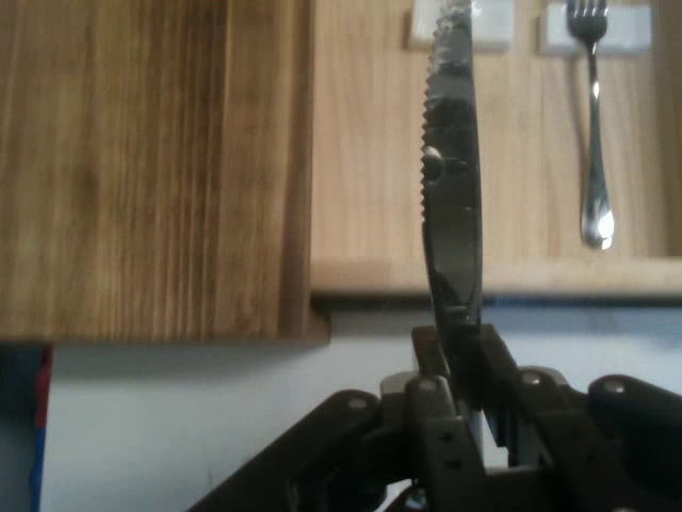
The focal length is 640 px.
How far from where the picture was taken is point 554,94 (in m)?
0.466

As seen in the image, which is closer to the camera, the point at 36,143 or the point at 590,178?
the point at 36,143

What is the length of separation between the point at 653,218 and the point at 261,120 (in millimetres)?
282

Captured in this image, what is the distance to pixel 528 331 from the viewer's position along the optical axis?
47.0 centimetres

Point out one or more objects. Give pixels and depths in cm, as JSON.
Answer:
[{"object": "blade", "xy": [452, 204], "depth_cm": 17.4}]

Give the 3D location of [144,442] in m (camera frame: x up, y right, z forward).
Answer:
(-0.137, -0.145, 0.476)

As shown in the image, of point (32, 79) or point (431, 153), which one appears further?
point (32, 79)

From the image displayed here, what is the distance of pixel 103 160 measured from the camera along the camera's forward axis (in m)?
0.360

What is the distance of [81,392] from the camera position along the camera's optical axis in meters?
0.488

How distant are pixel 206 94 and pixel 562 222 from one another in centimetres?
25.7

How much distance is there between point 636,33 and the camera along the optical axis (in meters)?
0.455

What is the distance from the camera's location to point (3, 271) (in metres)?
0.353

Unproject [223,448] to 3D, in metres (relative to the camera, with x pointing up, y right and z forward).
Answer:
(-0.140, -0.086, 0.470)

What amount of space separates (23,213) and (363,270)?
190mm

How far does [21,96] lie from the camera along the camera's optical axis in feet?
1.208

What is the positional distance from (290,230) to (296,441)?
23.2cm

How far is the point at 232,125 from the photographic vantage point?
0.358 meters

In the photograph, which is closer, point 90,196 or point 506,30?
point 90,196
